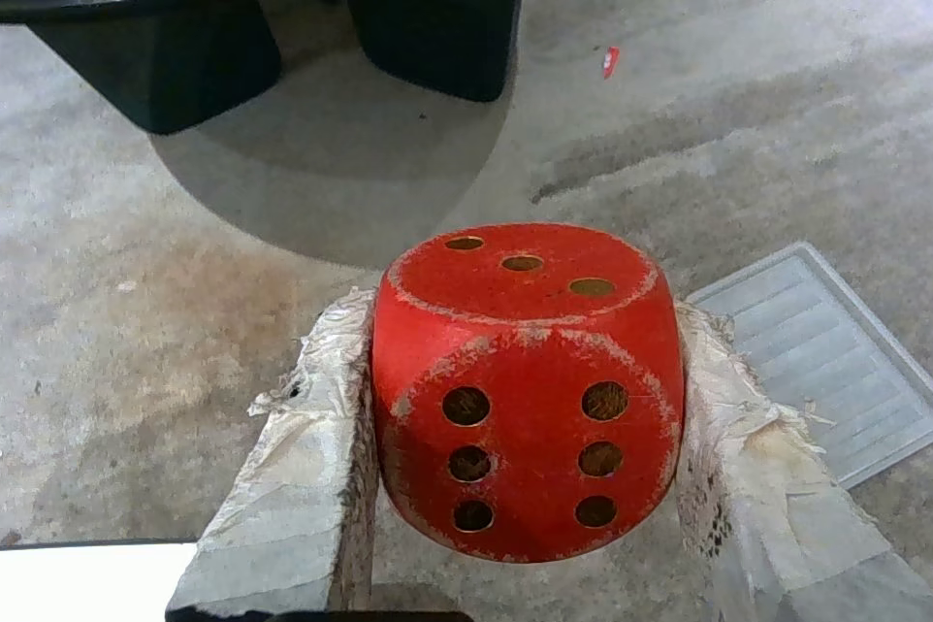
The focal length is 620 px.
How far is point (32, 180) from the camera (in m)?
0.975
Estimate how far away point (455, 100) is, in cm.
95.3
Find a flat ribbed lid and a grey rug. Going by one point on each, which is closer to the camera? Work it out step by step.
Flat ribbed lid: pixel (824, 360), depth ≈ 72.1 cm
Grey rug: pixel (135, 291), depth ≈ 86.3 cm
Compare the depths: 72.1 < 86.3
Answer: flat ribbed lid
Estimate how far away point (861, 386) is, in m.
0.704
